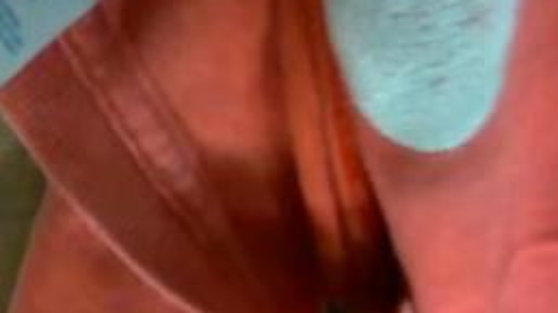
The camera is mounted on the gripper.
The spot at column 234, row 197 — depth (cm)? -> 13.1
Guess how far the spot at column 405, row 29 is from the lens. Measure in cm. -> 10.0
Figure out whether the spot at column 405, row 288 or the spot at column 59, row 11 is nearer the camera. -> spot at column 59, row 11
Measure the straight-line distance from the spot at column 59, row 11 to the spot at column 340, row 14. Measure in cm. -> 4.1
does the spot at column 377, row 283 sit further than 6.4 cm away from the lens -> Yep
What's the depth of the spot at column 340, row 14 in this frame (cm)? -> 9.9
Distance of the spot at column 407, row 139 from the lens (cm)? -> 11.4
